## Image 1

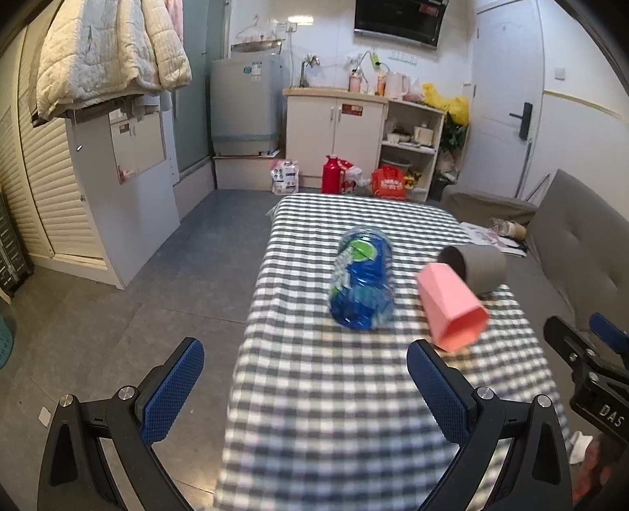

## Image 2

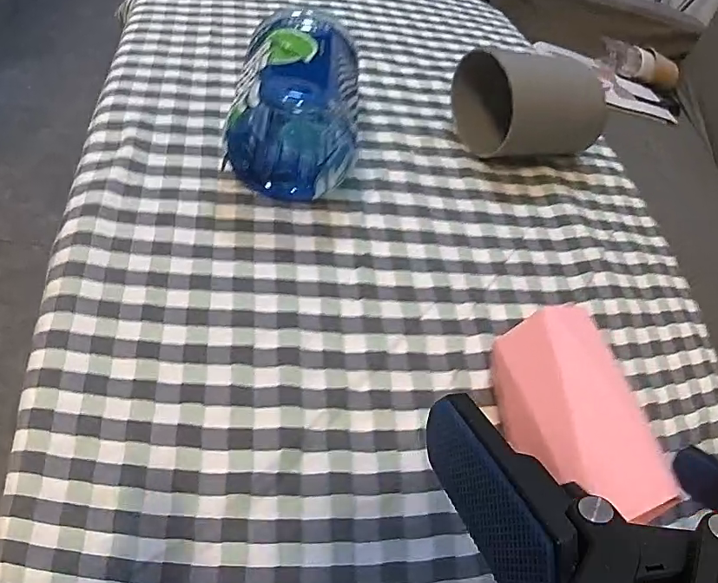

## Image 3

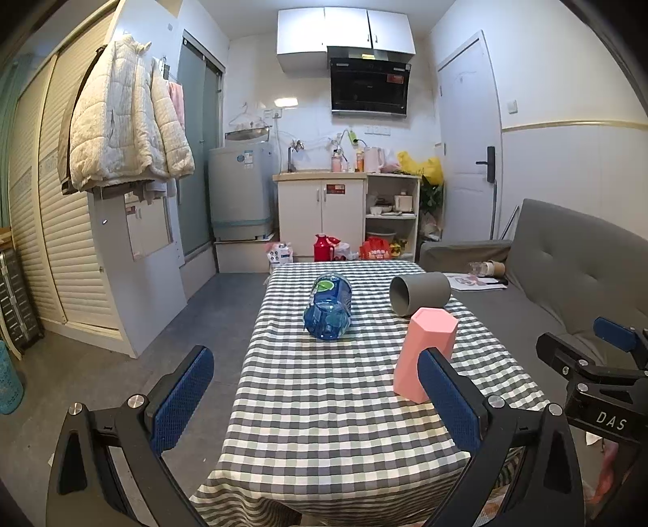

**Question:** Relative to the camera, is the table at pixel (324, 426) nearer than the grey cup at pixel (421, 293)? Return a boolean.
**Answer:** True

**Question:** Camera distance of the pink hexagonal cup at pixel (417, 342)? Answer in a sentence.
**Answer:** From the viewpoint of this photo, the pink hexagonal cup at pixel (417, 342) is 8.9 inches away.

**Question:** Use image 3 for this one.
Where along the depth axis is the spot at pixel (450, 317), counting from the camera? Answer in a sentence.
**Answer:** The depth of the spot at pixel (450, 317) is 9.2 inches.

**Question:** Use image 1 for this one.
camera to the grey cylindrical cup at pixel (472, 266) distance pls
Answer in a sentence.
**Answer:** Measured from the camera, the grey cylindrical cup at pixel (472, 266) is 10.2 inches away.

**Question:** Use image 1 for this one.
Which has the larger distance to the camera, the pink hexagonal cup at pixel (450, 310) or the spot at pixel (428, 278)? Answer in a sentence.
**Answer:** Of the pink hexagonal cup at pixel (450, 310) and the spot at pixel (428, 278), the one with the larger depth is the spot at pixel (428, 278).

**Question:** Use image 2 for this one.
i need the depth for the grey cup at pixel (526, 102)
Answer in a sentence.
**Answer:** The distance between the lens and the grey cup at pixel (526, 102) is 11.9 inches.

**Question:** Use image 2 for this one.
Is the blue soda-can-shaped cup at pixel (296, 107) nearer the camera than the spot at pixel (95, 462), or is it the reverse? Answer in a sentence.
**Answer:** From the camera's viewpoint, the closer of the blue soda-can-shaped cup at pixel (296, 107) and the spot at pixel (95, 462) is the spot at pixel (95, 462).

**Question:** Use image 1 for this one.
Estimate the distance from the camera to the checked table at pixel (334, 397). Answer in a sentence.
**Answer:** The estimated depth of the checked table at pixel (334, 397) from the camera is 7.4 inches.

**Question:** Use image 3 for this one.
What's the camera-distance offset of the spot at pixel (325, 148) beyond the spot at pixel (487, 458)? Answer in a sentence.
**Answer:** From the viewpoint, the spot at pixel (325, 148) is farther than the spot at pixel (487, 458) by approximately 82.2 inches.

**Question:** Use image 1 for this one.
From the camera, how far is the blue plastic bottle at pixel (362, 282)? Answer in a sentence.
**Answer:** The estimated depth of the blue plastic bottle at pixel (362, 282) from the camera is 8.8 inches.

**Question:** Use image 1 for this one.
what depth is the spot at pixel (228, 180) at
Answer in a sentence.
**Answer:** The estimated depth of the spot at pixel (228, 180) from the camera is 72.8 inches.

